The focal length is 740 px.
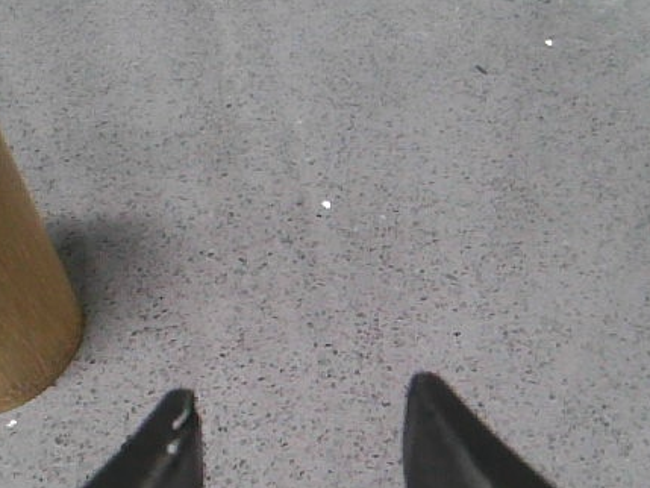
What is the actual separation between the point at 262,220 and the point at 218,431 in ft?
0.40

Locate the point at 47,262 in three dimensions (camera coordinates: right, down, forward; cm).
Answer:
(-11.4, 0.8, 30.3)

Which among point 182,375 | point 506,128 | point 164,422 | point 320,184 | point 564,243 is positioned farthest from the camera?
point 506,128

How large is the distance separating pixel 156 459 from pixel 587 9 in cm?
50.8

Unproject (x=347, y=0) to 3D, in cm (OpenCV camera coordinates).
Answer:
(1.6, -17.6, 54.0)

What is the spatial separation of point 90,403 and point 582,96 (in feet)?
1.08

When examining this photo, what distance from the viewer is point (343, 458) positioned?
305mm

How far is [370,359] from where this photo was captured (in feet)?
1.10

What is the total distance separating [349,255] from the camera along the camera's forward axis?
37.7cm

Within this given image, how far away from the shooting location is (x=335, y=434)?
12.29 inches

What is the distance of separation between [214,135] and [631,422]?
0.885ft

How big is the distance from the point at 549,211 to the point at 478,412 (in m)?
0.13

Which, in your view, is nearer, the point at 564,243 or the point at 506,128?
the point at 564,243

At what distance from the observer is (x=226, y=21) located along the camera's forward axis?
52.9 cm

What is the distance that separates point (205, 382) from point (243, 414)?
0.079 feet

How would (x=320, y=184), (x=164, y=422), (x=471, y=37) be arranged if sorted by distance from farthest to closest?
(x=471, y=37)
(x=320, y=184)
(x=164, y=422)

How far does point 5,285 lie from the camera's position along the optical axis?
27.8 cm

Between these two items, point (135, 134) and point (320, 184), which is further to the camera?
point (135, 134)

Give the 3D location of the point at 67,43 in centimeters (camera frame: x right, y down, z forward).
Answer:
(-18.1, -14.1, 51.8)

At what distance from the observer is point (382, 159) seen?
16.70 inches

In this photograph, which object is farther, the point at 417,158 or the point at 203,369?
the point at 417,158

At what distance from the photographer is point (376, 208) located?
0.40 metres

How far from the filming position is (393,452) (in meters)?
0.31
